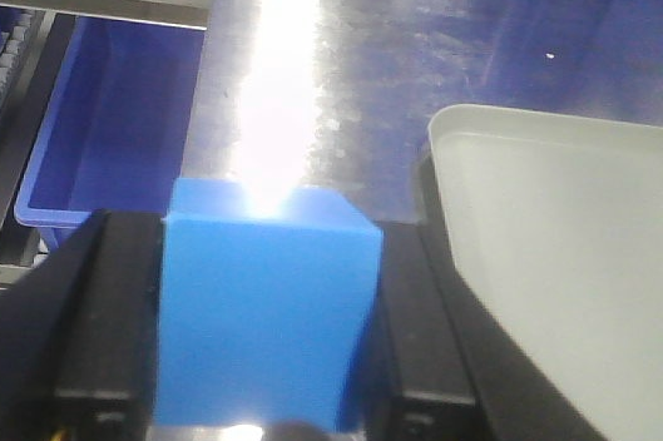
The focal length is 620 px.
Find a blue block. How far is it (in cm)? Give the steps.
Pixel: (270, 307)
Endpoints: (262, 423), (275, 197)
Size in pixels = √((275 − 262)² + (423 − 197)²) = 226 px
Physical size ≈ 3.7 cm
Depth = focal length × physical size ÷ size in pixels = 620 × 3.7 ÷ 226 = 10.2 cm
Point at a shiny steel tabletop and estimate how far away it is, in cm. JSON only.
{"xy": [361, 58], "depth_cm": 43.2}
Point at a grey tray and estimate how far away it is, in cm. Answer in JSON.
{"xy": [564, 233], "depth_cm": 34.7}
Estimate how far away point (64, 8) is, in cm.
60.2
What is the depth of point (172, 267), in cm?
9.3
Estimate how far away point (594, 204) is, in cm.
36.3
